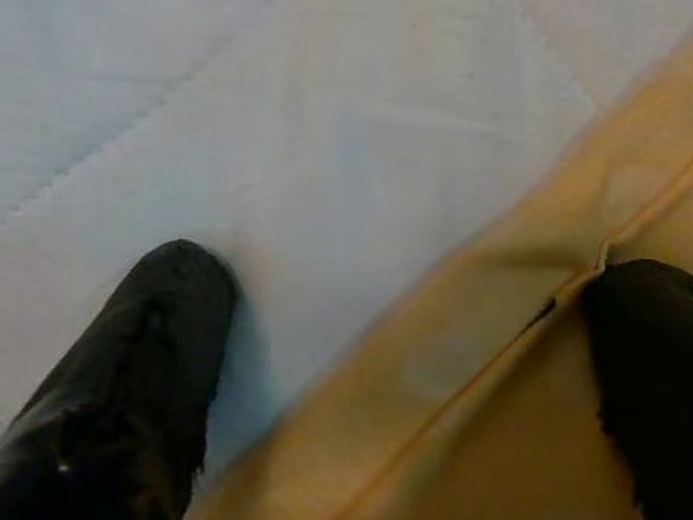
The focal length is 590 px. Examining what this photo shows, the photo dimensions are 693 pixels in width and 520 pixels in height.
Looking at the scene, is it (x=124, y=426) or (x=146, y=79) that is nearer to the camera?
(x=124, y=426)

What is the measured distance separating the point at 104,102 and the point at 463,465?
8.5 cm

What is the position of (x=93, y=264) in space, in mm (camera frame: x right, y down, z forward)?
(-43, 1, 102)

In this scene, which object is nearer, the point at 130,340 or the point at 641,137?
the point at 130,340

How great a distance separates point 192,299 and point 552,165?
61 mm

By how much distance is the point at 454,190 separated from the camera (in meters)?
0.098

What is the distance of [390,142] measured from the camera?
0.098 metres

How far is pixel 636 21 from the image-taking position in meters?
0.093

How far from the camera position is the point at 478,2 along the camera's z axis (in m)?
0.094

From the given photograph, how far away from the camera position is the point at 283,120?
99 millimetres

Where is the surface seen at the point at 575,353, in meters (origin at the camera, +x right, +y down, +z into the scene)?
(0.037, 0.015, 0.096)

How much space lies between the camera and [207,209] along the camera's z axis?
10.2 centimetres

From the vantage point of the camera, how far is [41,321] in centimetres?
10.2

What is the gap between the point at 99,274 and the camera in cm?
10.2

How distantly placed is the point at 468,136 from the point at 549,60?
0.018 metres

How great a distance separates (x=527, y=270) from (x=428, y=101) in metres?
0.032

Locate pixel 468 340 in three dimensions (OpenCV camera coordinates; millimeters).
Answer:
(19, 13, 96)

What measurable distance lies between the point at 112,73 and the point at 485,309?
0.241 feet

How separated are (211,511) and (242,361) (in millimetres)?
24

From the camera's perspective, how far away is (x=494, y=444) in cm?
9.6

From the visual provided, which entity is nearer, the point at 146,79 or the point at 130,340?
the point at 130,340
